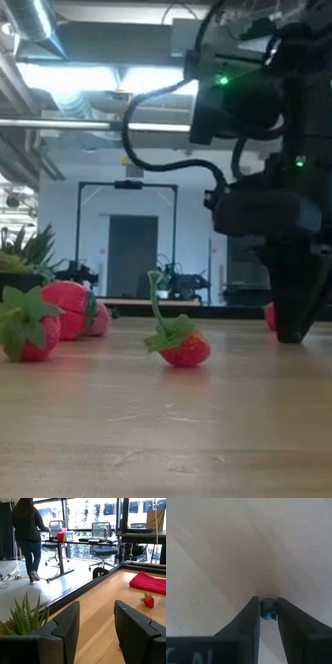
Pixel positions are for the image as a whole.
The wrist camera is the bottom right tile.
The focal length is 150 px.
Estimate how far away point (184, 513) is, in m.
0.089
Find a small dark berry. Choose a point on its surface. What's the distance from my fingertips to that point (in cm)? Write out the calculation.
Where the fingertips would meet: at (269, 605), depth ≈ 10.9 cm
Small dark berry: at (268, 608), depth ≈ 9.8 cm
Forward = object depth − fingertip depth = 9.8 − 10.9 = -1.1 cm
Right of the fingertips ≈ -0.2 cm
Down from the fingertips ≈ 0.0 cm
Total distance = √(forward² + right² + down²) = √((-1.1)² + (-0.2)² + 0.0²) = 1.1 cm
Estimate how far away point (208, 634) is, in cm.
10.7
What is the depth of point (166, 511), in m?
0.089
